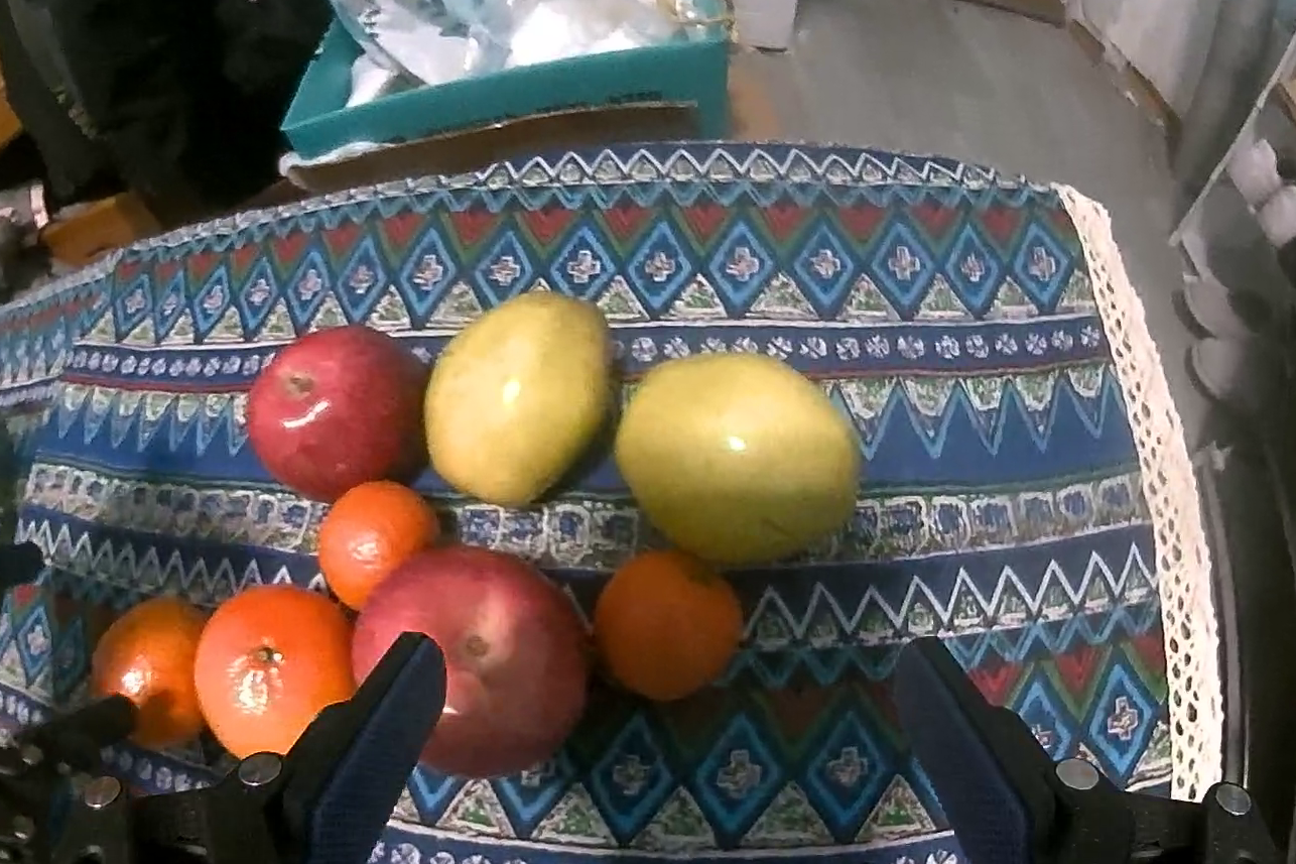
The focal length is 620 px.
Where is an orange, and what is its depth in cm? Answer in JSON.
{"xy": [665, 615], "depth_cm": 17.7}
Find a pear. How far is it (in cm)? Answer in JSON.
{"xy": [520, 391], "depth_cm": 19.2}
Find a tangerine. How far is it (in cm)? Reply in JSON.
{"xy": [380, 523], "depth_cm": 19.3}
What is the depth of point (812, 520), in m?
0.183
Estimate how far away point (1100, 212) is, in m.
0.251
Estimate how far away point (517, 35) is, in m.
0.384
